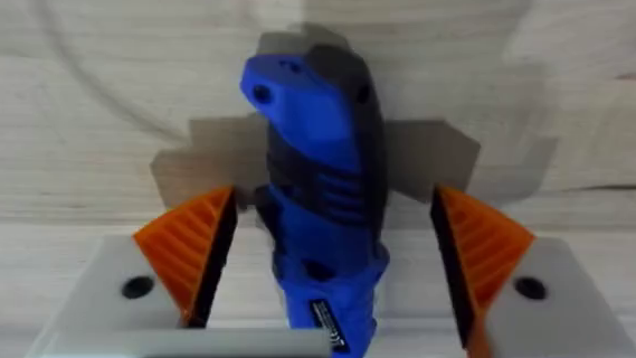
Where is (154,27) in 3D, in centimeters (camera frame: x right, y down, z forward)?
(-5.9, -5.5, 14.9)

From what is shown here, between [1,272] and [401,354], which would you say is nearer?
[1,272]

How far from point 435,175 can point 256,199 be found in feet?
0.283

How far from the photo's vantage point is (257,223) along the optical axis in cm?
21.4

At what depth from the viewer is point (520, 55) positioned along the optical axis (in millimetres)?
161

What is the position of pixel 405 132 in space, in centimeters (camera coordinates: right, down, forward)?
(3.9, -2.1, 18.1)

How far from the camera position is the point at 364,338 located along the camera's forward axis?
0.221m

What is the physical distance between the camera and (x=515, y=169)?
0.647ft

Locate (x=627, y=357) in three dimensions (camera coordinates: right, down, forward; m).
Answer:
(0.077, 0.044, 0.100)

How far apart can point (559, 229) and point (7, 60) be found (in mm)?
271

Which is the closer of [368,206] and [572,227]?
[368,206]

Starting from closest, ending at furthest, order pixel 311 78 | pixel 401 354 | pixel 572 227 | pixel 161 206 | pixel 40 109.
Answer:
pixel 311 78 → pixel 40 109 → pixel 161 206 → pixel 572 227 → pixel 401 354

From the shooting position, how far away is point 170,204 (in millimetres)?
204

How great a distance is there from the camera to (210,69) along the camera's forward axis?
0.160 meters

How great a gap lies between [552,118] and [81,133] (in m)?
0.205

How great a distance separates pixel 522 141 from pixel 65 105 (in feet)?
0.650

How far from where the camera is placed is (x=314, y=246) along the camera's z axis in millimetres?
171

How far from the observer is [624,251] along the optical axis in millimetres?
240

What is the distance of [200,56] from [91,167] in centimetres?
7.8

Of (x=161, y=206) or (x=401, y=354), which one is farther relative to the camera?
(x=401, y=354)

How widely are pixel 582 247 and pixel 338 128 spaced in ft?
0.613

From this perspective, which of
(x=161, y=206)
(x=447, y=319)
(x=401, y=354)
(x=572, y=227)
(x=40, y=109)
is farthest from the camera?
(x=401, y=354)

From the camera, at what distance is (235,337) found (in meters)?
0.118
